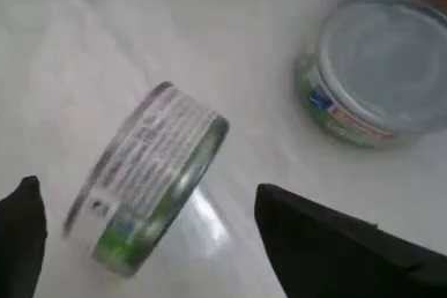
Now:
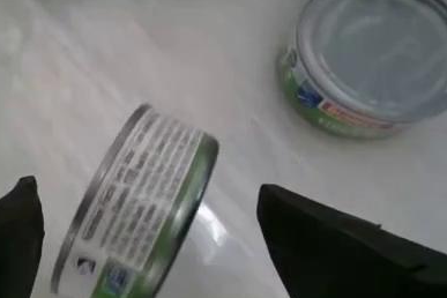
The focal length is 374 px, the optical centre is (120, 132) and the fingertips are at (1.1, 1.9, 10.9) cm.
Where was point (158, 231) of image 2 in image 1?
[164, 191]
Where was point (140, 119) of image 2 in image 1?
[162, 93]
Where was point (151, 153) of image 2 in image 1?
[170, 119]
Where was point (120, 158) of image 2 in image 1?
[143, 120]
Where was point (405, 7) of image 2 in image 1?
[427, 27]
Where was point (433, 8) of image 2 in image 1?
out of view
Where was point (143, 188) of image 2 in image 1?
[159, 148]
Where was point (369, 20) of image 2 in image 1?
[390, 36]
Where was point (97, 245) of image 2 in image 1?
[113, 191]
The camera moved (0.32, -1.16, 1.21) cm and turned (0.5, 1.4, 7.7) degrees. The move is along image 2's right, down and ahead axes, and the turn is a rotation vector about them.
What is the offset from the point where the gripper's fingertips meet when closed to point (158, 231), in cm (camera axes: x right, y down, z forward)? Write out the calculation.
Match in image 1: (164, 191)
Lens distortion: small
Corrected for the turn = (164, 191) rotated by (-0.5, -1.4, -7.7) degrees = (163, 188)
Parallax in y = 188 - 231 = -43 px
Pixels from centre = 188 - 132 = 56 px
Depth = (focal length * move down - pixels from centre * move ahead) / parallax = (374 * (-1.16) - 56 * 1.21) / (-43) = (-433.84 - 67.76) / (-43) = -501.6 / (-43) = 11.7 cm
Right of the camera = (x - centre x) * depth / focal length = (158 - 120) * 11.7 / 374 = 1.2 cm
Down from the camera = (y - centre y) * depth / focal length = (231 - 132) * 11.7 / 374 = 3.1 cm
Offset = (right, down, depth) - fingertips = (1.2, 3.1, 11.7) - (1.1, 1.9, 10.9) = (0.1, 1.2, 0.8) cm
If I closed now, would that point be between the fingertips? maybe
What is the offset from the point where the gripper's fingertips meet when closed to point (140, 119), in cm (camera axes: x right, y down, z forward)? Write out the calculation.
Match in image 1: (162, 93)
Lens distortion: small
Corrected for the turn = (162, 93) rotated by (-0.5, -1.4, -7.7) degrees = (147, 92)
Parallax in y = 92 - 119 = -27 px
Pixels from centre = 92 - 132 = -40 px
Depth = (focal length * move down - pixels from centre * move ahead) / parallax = (374 * (-1.16) - (-40) * 1.21) / (-27) = (-433.84 - (-48.4)) / (-27) = -385.44 / (-27) = 14.3 cm
Right of the camera = (x - centre x) * depth / focal length = (140 - 120) * 14.3 / 374 = 0.8 cm
Down from the camera = (y - centre y) * depth / focal length = (119 - 132) * 14.3 / 374 = -0.5 cm
Offset = (right, down, depth) - fingertips = (0.8, -0.5, 14.3) - (1.1, 1.9, 10.9) = (-0.3, -2.4, 3.4) cm
If I closed now, would that point be between the fingertips? no
